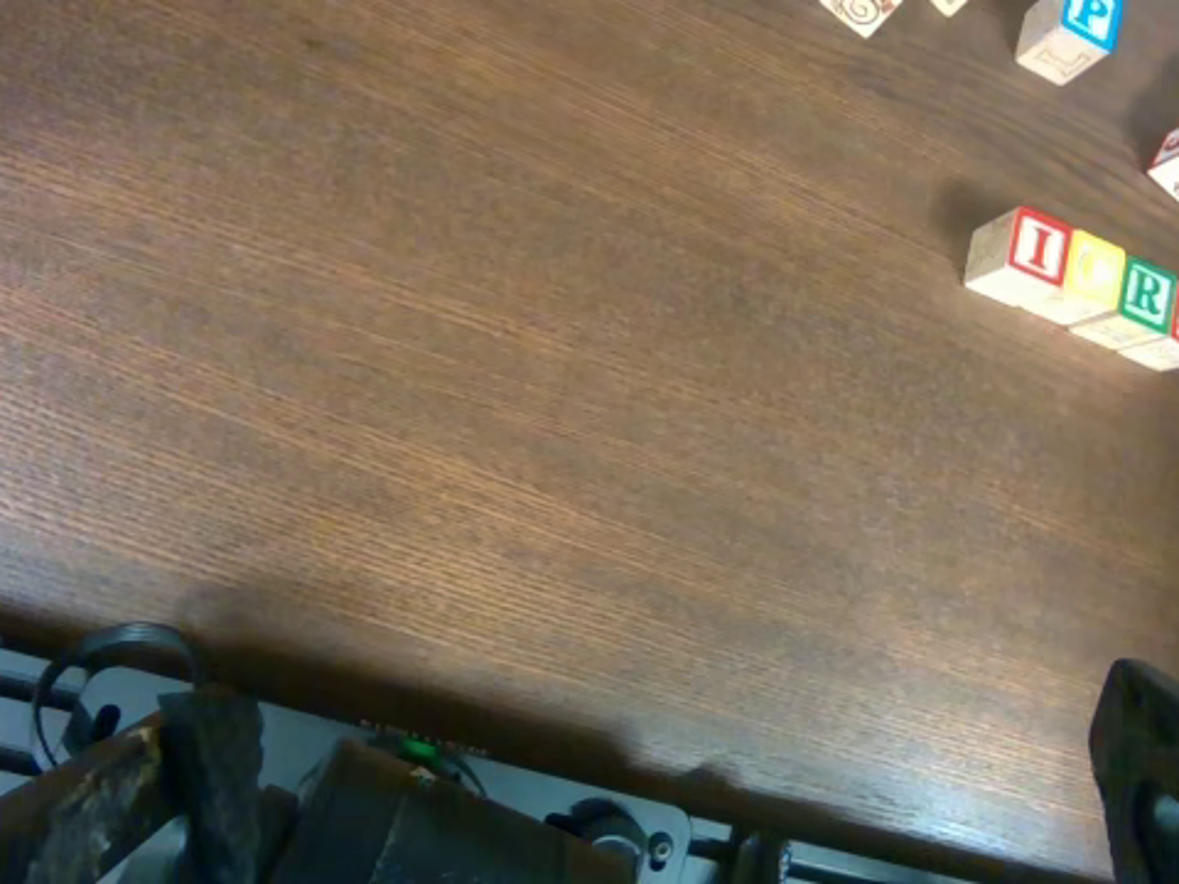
<question>How far away does the plain wooden block near <1020, 244> sit from the point where this was shot? No need to be exact.</question>
<answer>34 centimeters.</answer>
<question>Give me the width of the plain wooden block near <1020, 244>, please. No need to be exact.</question>
<answer>4 centimeters.</answer>
